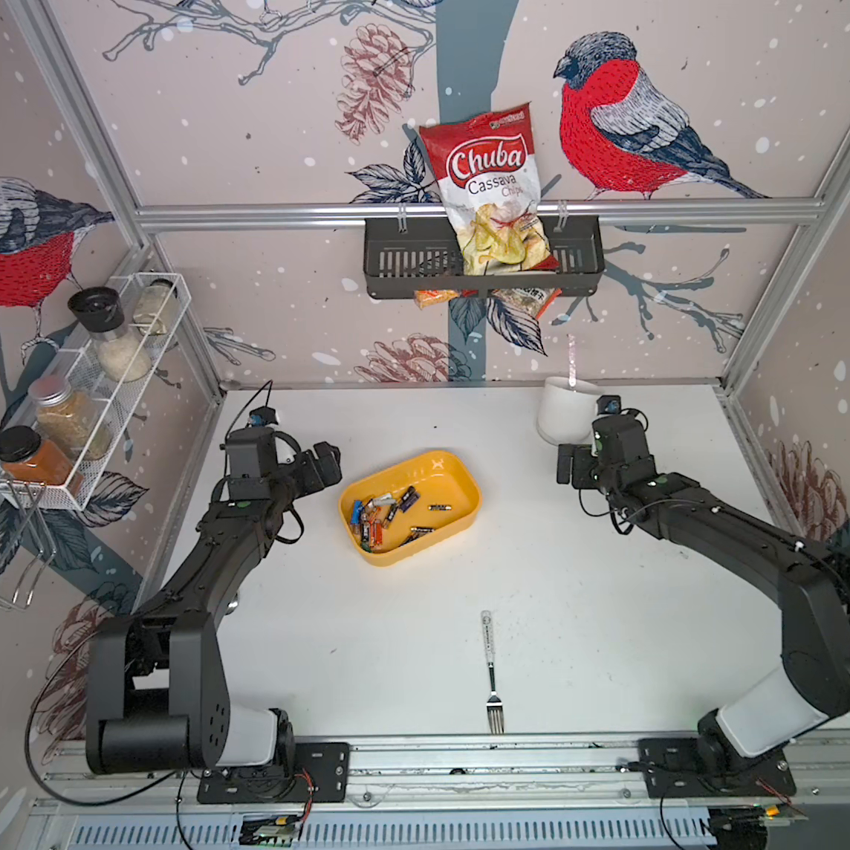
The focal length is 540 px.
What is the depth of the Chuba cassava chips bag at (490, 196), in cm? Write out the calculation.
Edge pixels: (475, 115), (504, 276)
Physical size ≈ 24.7 cm
Size in pixels = √((504 − 475)² + (276 − 115)²) = 164 px
Distance = focal length × physical size / size in pixels = 540 × 24.7 / 164 = 81.3 cm
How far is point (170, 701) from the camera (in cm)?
43.0
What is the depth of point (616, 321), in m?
1.18
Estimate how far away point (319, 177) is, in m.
0.92
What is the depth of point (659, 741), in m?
0.77
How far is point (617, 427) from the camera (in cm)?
70.5
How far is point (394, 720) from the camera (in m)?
0.80
